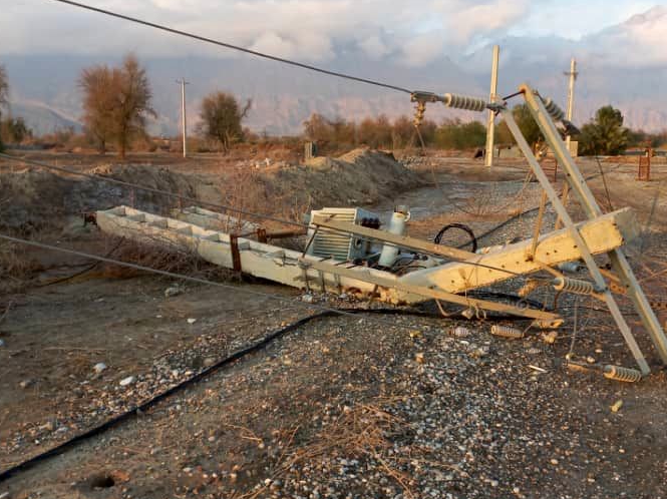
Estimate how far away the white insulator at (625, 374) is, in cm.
575.8
